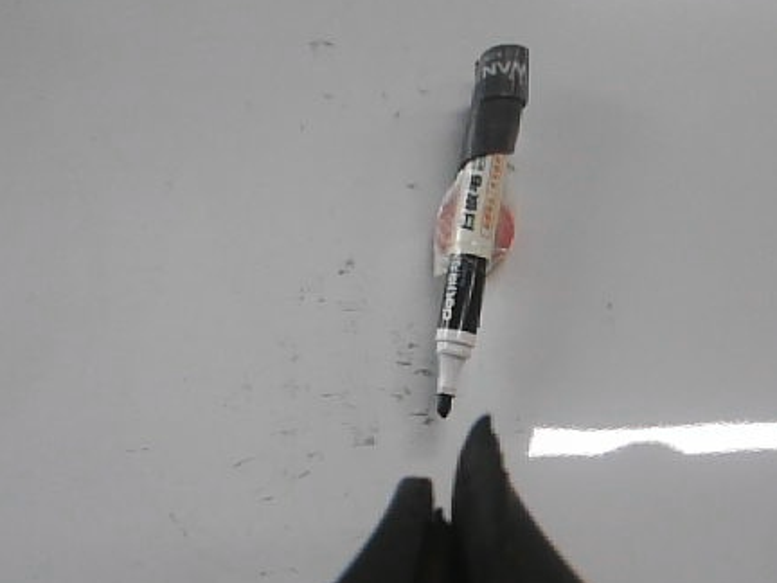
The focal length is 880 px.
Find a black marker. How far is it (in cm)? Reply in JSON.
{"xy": [502, 67], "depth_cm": 32.7}
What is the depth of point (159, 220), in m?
0.35
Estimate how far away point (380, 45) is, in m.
0.36
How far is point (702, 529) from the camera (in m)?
0.32
